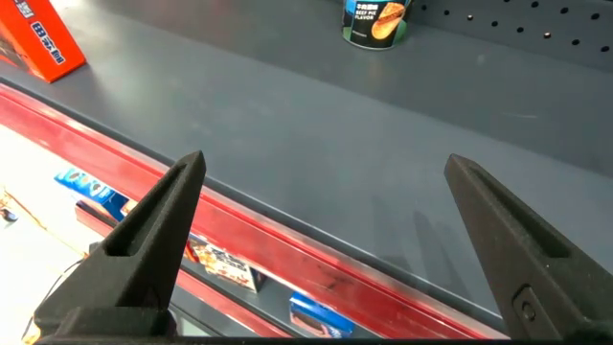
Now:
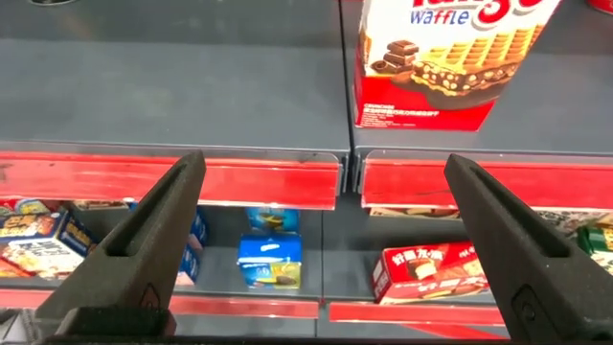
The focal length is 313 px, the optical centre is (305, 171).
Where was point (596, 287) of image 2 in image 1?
on the gripper
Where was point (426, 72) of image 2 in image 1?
out of view
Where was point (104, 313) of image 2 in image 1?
on the gripper
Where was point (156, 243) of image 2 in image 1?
on the gripper
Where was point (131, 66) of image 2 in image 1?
[531, 202]
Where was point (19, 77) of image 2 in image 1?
[402, 173]
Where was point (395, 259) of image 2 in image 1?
out of view
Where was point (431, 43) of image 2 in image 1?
out of view
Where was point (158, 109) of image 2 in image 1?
hidden
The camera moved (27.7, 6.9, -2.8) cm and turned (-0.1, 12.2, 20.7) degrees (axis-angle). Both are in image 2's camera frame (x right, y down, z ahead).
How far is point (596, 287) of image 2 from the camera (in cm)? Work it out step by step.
In image 1: it moves with the camera, so can't triangulate
Depth by eye ≈ 6.8 cm
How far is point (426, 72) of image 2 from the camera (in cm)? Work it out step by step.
In image 1: out of view, so can't triangulate
Depth by eye ≈ 19.8 cm
